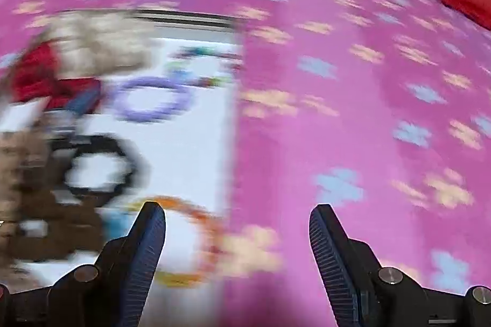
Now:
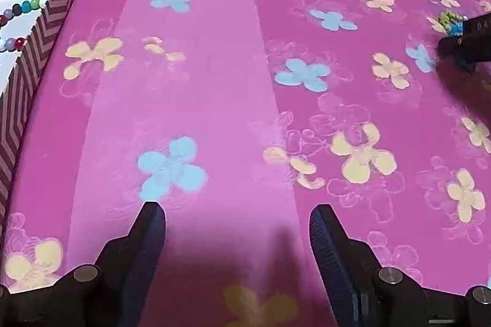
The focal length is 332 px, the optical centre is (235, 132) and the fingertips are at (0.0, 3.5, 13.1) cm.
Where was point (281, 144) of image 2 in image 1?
[405, 180]
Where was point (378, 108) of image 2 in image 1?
[460, 162]
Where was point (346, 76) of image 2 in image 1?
[439, 137]
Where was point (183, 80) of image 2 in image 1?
[337, 128]
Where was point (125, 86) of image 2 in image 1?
[297, 128]
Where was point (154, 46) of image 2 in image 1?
[310, 101]
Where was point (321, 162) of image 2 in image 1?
[428, 193]
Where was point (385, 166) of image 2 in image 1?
[466, 201]
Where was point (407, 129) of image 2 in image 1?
[479, 177]
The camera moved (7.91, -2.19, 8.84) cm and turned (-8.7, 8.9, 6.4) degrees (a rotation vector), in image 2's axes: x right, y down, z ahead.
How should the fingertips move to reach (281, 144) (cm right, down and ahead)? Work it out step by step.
In image 1: (405, 180)
Lens distortion: too large to triangulate
Estimated depth ≈ 19.3 cm
Right of the camera = (x - centre x) × depth / focal length = (281 - 235) × 19.3 / 332 = 2.7 cm
Down from the camera = (y - centre y) × depth / focal length = (144 - 132) × 19.3 / 332 = 0.7 cm
From the fingertips = (right, down, depth) - fingertips = (2.7, 0.7, 19.3) - (0.0, 3.5, 13.1) = (2.7, -2.8, 6.2) cm
Between the fingers? no
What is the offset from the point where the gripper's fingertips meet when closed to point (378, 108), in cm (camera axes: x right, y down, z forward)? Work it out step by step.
In image 1: (460, 162)
Lens distortion: too large to triangulate
Estimated depth ≈ 22.6 cm
Right of the camera ≈ 10.5 cm
Down from the camera ≈ -1.7 cm
From the fingertips = (right, down, depth) - fingertips = (10.5, -1.7, 22.6) - (0.0, 3.5, 13.1) = (10.5, -5.2, 9.5) cm
Between the fingers? no
